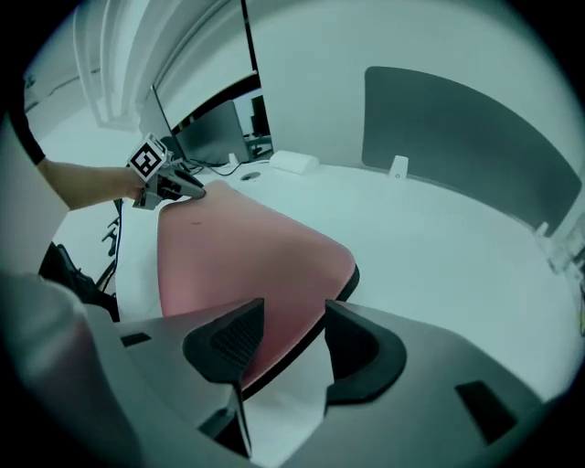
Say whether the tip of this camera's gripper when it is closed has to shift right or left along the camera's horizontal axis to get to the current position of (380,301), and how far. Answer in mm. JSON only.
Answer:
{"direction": "right", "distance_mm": 96}

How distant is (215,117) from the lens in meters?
0.40

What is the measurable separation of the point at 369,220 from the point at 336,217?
53mm

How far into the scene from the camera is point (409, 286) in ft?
0.40

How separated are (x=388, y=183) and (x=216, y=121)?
63.6cm

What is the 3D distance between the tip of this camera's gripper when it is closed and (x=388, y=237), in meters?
0.16

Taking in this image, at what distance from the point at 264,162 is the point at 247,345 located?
55.4 centimetres

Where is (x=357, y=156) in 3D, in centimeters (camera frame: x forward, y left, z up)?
(53.0, -27.8, 33.7)

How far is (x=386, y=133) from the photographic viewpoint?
23.9cm

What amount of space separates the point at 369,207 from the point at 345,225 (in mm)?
69

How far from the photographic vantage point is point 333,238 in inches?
7.48

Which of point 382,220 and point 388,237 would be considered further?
point 382,220

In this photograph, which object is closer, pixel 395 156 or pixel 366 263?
pixel 366 263

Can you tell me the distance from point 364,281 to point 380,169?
31.4cm

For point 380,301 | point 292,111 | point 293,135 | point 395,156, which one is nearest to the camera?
point 380,301

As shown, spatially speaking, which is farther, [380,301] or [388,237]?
[388,237]

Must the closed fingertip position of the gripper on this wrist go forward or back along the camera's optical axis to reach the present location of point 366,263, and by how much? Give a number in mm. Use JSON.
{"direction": "forward", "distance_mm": 47}

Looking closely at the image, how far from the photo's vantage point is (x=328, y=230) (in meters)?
0.20

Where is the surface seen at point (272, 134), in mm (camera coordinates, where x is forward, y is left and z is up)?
(648, 117, 532)

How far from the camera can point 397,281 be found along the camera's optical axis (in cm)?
13.0

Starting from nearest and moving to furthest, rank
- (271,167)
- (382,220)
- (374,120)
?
(382,220) < (374,120) < (271,167)

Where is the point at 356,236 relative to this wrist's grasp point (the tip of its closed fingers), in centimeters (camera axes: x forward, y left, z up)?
(7.9, -9.5, 4.9)

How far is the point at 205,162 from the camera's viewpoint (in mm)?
628

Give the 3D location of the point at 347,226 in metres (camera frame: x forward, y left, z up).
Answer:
(0.201, -0.081, 0.011)

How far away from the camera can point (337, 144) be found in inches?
21.29

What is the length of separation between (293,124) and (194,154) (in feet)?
1.91

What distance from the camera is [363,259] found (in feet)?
0.52
